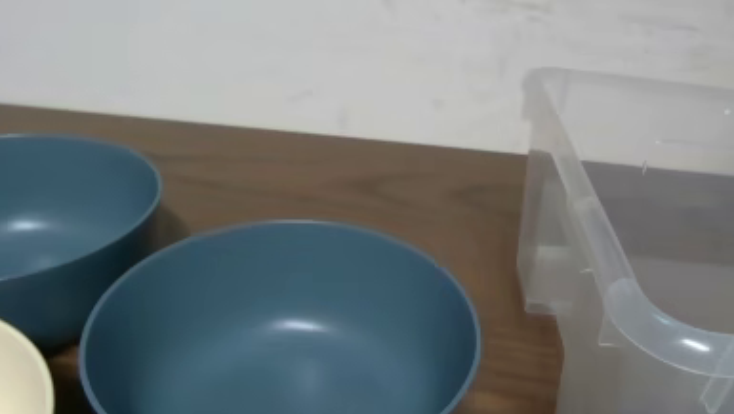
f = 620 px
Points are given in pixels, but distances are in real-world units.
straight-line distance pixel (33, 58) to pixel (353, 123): 0.300m
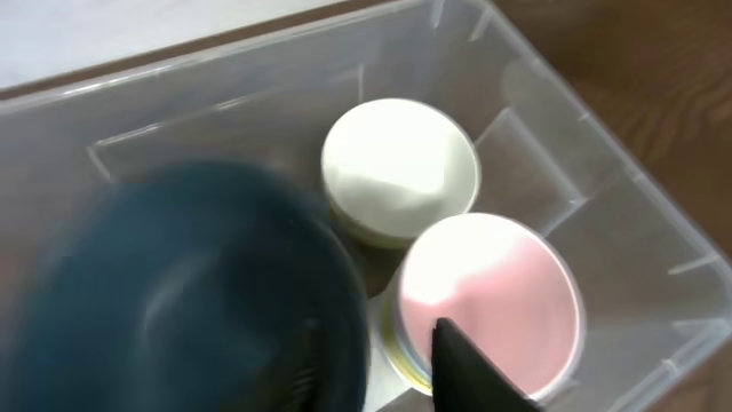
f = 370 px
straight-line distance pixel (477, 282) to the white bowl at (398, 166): 0.115m
